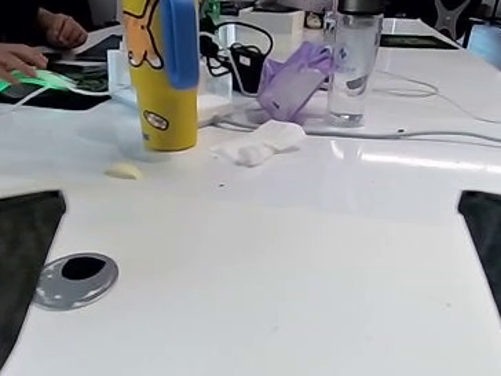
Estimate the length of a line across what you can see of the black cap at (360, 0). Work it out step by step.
Real span ≈ 5.8 cm
Edges: (339, 0), (386, 0)
Span in the image = 386 - 339 = 47 px
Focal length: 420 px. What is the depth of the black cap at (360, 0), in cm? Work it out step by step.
Depth = focal length · real span / span in the image = 420 · 5.8 / 47 = 51.8 cm
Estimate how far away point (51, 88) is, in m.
0.719
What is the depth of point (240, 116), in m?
0.626
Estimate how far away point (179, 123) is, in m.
0.497
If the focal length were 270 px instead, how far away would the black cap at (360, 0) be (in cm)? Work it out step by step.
Depth = focal length · real span / span in the image = 270 · 5.8 / 47 = 33.3 cm
